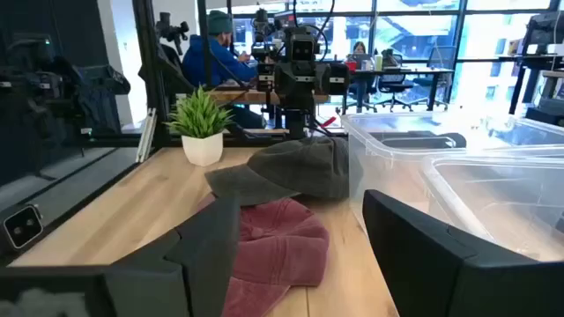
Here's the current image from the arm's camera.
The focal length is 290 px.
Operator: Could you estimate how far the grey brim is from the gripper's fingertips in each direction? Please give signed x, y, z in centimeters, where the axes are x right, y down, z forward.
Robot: (-8.2, 1.6, 35.1)
